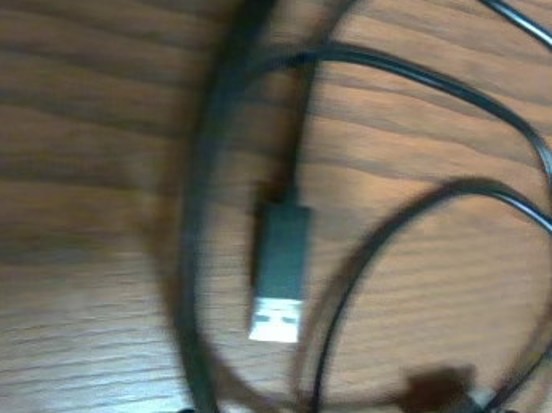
* **the USB plug major axis length:** 1.6 inches.
* **the USB plug breadth:** 0.6 inches.
